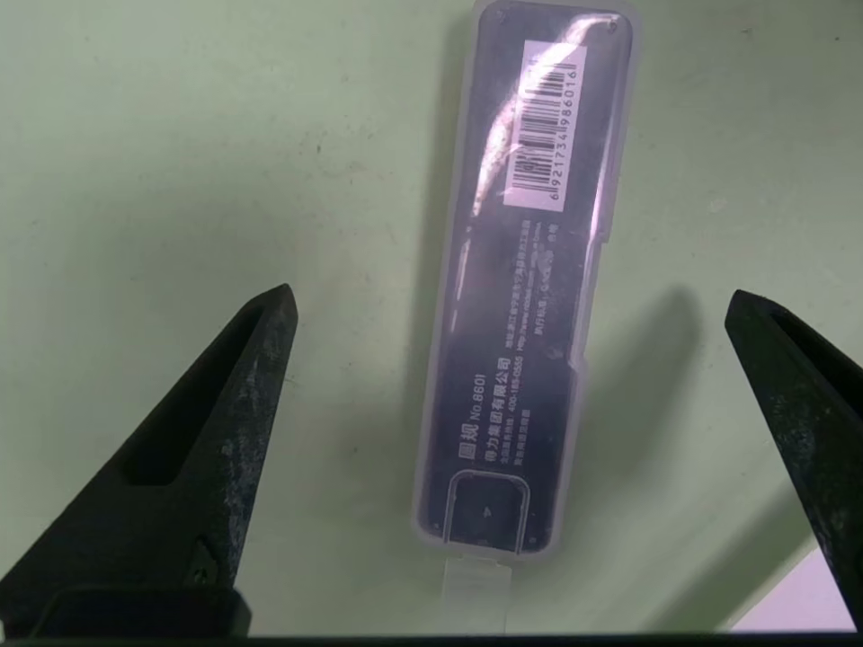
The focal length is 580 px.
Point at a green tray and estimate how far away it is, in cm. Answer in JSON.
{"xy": [72, 180], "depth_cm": 14.5}
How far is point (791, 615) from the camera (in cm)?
15.1
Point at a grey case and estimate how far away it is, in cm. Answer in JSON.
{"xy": [521, 288], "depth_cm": 12.8}
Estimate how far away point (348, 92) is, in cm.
13.8
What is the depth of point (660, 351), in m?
0.142
